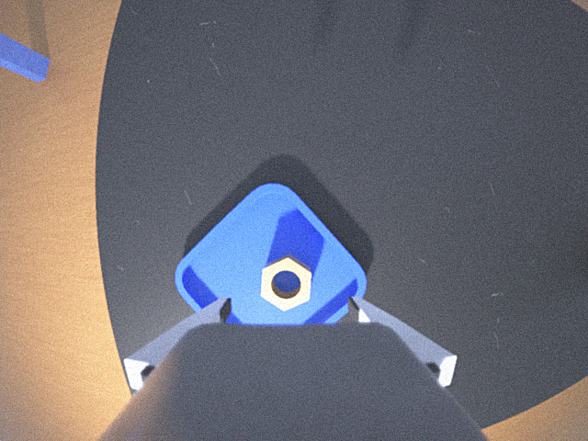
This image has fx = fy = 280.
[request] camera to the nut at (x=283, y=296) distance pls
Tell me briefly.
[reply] Somewhere near 22.7cm.
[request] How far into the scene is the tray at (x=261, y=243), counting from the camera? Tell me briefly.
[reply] Close to 23.9cm.
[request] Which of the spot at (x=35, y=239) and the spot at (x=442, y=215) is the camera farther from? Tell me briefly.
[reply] That's the spot at (x=35, y=239).
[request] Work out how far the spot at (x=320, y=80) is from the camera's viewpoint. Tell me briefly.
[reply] 23.3cm.
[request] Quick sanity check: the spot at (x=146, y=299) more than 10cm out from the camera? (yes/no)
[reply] yes
